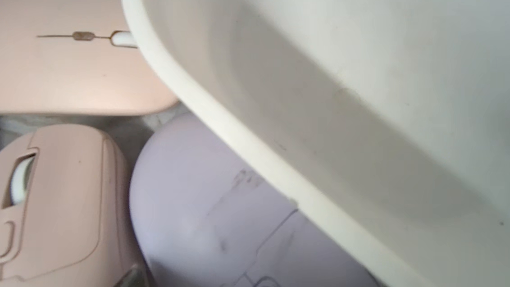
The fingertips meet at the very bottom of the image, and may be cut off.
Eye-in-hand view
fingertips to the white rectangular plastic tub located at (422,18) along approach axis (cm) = 8
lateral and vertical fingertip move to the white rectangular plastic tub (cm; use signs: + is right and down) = 7, -6
